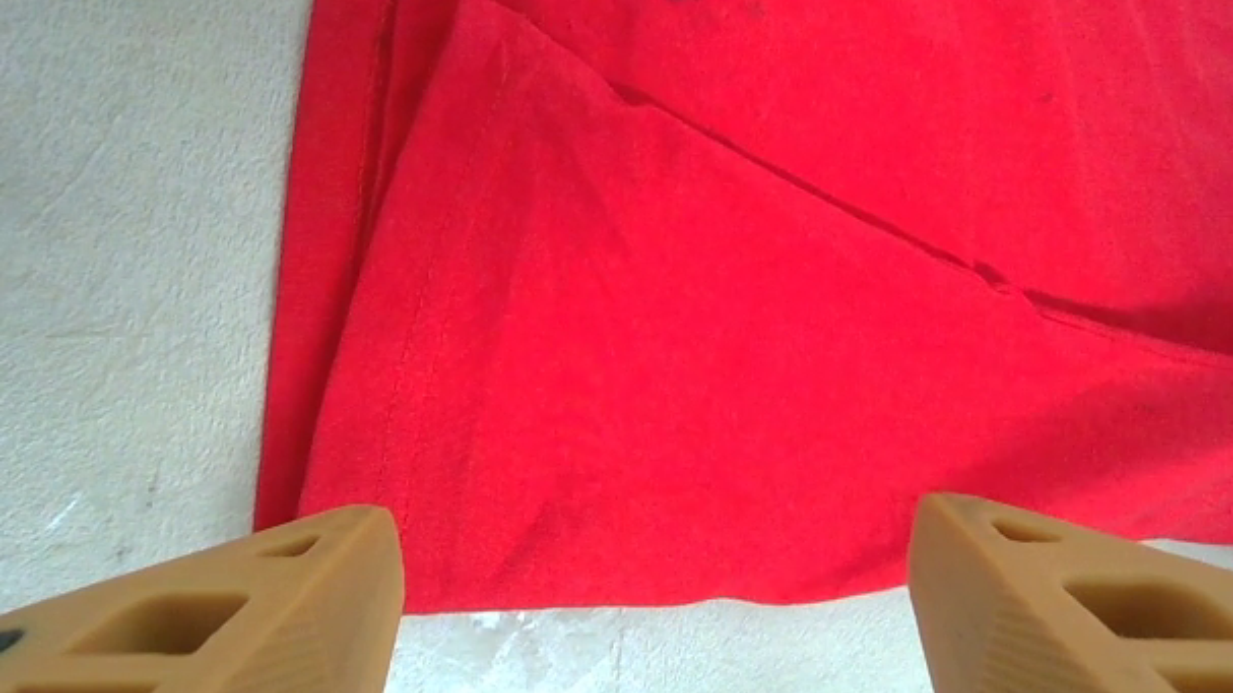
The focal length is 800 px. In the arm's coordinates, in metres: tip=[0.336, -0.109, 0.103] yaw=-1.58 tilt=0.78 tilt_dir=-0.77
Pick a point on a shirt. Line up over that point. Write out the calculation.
Shirt: pixel (813, 169)
Where the gripper would land: (417, 436)
Gap right in the picture ≈ 0.112 m
Gap up in the picture ≈ 0.066 m
Picture right, in the arm's axes = (cos(yaw), sin(yaw)) = (cos(-1.58), sin(-1.58)) = (-0.009, -1.000)
Picture up, in the arm's axes = (-sin(yaw), cos(yaw)) = (1.000, -0.009)
Move = gap right × picture right + gap up × picture up = 0.112 × (-0.009, -1.000) + 0.066 × (1.000, -0.009) = (0.065, -0.113) m
New position = tip + move = (0.336, -0.109) + (0.065, -0.113) = (0.401, -0.222) m
Length of the move = √(0.065² + (-0.113)²) = 0.130 m
Lined up already (within 0.02 m)? 0.130 ≥ 0.02, so no
